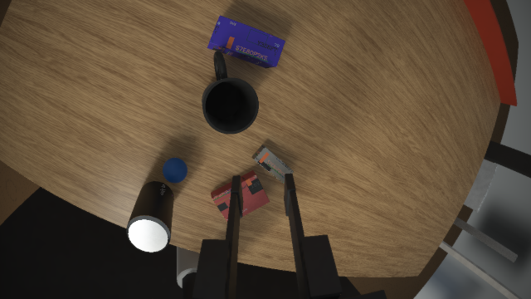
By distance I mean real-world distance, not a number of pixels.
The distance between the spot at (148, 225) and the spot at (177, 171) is 10.1 cm.
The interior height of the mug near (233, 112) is 9.5 cm.
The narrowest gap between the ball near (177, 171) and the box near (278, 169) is 11.7 cm.
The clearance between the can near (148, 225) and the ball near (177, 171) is 1.8 cm.
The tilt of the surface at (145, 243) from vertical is 90 degrees.
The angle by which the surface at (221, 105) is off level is 0 degrees.
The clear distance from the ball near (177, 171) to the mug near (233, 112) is 8.4 cm.
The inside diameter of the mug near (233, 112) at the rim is 6.6 cm.
